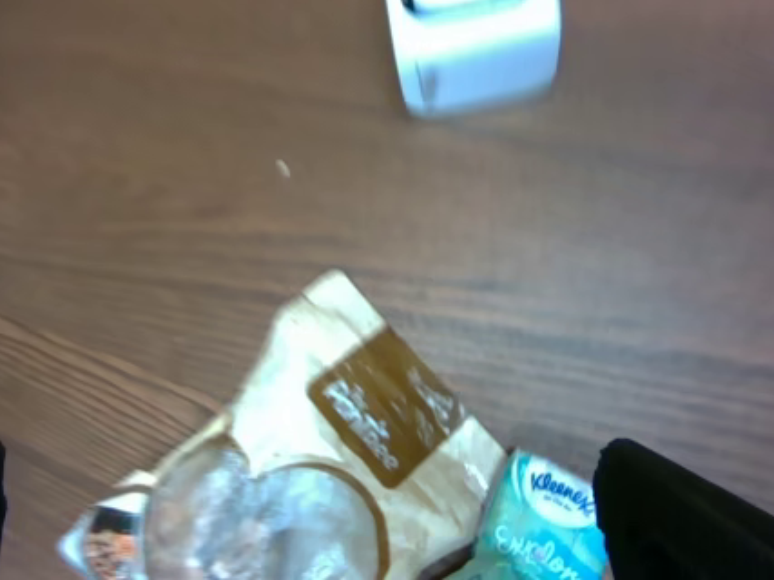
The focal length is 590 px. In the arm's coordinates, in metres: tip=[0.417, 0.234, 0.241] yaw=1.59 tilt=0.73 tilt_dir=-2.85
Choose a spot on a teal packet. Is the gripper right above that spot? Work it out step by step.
Teal packet: pixel (539, 542)
Going straight down, the gripper lands at: (419, 431)
Gap right in the picture ≈ 0.055 m
Gap up in the picture ≈ -0.050 m
Picture right, in the arm's axes = (cos(yaw), sin(yaw)) = (cos(1.59), sin(1.59)) = (-0.019, 1.000)
Picture up, in the arm's axes = (-sin(yaw), cos(yaw)) = (-1.000, -0.019)
Move = gap right · picture right + gap up · picture up = 0.055 · (-0.019, 1.000) + (-0.050) · (-1.000, -0.019) = (0.049, 0.056) m
New position = tip + move = (0.417, 0.234) + (0.049, 0.056) = (0.466, 0.290) m
Distance to move = √(0.049² + 0.056²) = 0.074 m
Lined up (within 0.02 m)? 0.074 ≥ 0.02, so no
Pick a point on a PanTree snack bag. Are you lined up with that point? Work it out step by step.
PanTree snack bag: pixel (325, 486)
Going straight down, the gripper lands at: (419, 431)
Gap right in the picture ≈ -0.047 m
Gap up in the picture ≈ -0.027 m
Picture right, in the arm's axes = (cos(yaw), sin(yaw)) = (cos(1.59), sin(1.59)) = (-0.019, 1.000)
Picture up, in the arm's axes = (-sin(yaw), cos(yaw)) = (-1.000, -0.019)
Move = gap right · picture right + gap up · picture up = -0.047 · (-0.019, 1.000) + (-0.027) · (-1.000, -0.019) = (0.028, -0.046) m
New position = tip + move = (0.417, 0.234) + (0.028, -0.046) = (0.445, 0.188) m
Distance to move = √(0.028² + (-0.046)²) = 0.054 m
Lined up (within 0.02 m)? 0.054 ≥ 0.02, so no
